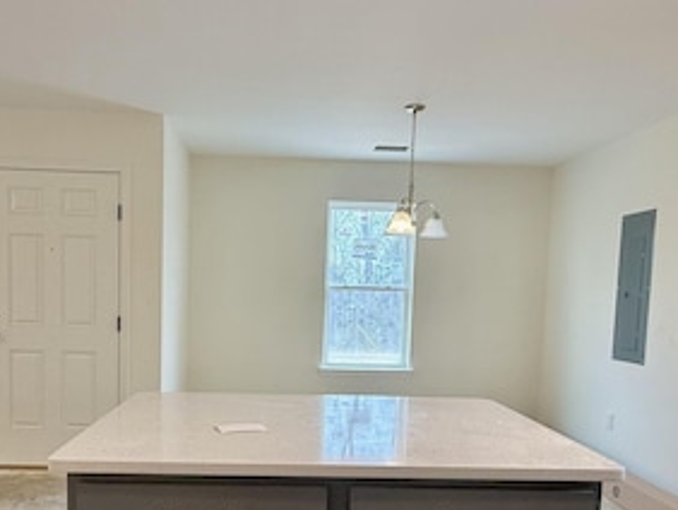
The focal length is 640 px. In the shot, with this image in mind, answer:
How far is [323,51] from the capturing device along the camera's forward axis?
3.13 m

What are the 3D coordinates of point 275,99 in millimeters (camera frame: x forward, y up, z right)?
(3904, 870, -388)

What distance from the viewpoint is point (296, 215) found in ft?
18.3

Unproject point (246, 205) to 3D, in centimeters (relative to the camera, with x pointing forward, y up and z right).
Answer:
(554, 38, -81)

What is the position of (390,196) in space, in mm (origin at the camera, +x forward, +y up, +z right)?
(5709, 461, 422)

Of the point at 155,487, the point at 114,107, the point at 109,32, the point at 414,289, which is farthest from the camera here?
the point at 414,289

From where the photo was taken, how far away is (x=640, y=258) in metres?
4.27

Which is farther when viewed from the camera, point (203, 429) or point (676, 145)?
point (676, 145)

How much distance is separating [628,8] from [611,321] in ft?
8.12

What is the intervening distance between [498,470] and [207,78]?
276 centimetres

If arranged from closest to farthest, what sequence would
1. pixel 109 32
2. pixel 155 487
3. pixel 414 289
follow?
pixel 155 487
pixel 109 32
pixel 414 289

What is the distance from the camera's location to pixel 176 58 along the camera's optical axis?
3231mm

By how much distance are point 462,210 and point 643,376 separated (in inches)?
85.1

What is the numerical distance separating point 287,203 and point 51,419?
2.60 metres

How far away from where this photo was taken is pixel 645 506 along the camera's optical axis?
3549 millimetres

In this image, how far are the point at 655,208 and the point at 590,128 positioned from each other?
2.27 ft

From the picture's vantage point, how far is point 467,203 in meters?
5.76

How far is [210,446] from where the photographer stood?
4.70ft

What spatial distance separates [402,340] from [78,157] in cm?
303

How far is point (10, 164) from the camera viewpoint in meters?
4.07

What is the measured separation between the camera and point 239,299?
549 centimetres

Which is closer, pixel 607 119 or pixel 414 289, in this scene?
pixel 607 119

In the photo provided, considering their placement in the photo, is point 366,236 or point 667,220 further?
point 366,236
